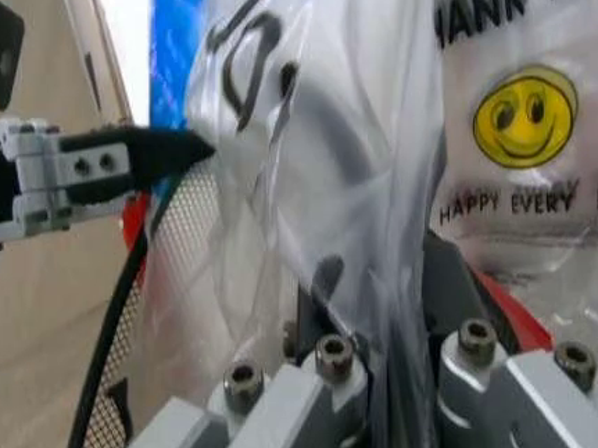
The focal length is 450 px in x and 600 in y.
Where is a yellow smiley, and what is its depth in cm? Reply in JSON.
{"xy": [525, 118], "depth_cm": 39.8}
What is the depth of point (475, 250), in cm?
48.3
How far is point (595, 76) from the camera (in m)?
0.33
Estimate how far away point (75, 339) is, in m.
1.78
